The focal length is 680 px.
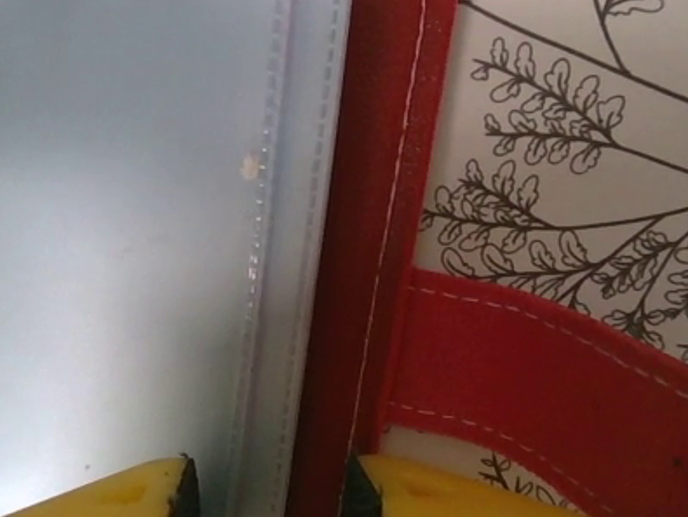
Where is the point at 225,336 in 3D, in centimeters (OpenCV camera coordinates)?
(-1.5, 1.0, 8.8)

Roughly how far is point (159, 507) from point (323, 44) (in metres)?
0.06

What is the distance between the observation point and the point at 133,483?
0.261 feet

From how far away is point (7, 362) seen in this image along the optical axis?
9.3cm

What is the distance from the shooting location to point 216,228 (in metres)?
0.09

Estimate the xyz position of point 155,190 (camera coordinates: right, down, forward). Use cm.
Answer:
(-2.4, -0.9, 8.5)

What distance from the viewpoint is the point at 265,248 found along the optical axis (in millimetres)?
85

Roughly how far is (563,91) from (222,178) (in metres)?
0.04

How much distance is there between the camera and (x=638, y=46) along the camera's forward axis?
0.274 ft

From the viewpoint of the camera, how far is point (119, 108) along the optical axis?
0.273 feet

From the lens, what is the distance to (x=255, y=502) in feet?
0.31

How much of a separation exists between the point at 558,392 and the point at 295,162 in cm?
4.3

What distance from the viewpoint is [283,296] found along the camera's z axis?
8.6 cm

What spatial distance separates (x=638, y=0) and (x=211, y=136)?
53 mm

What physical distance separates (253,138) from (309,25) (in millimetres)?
15

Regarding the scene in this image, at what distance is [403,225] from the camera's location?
88mm

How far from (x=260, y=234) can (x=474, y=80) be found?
33 mm

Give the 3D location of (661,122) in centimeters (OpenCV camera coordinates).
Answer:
(3.8, -1.6, 8.5)
